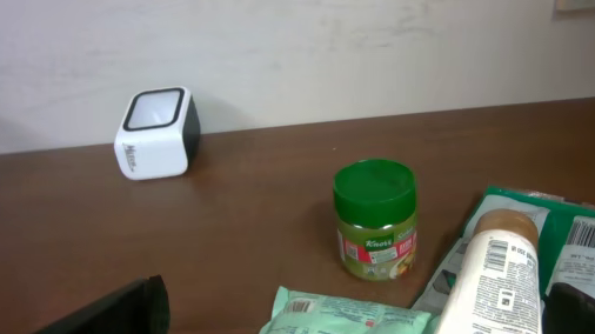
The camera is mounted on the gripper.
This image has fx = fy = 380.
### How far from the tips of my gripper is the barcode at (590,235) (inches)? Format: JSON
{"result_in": 11.1}

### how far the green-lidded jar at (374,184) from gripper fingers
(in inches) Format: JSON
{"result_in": 8.0}

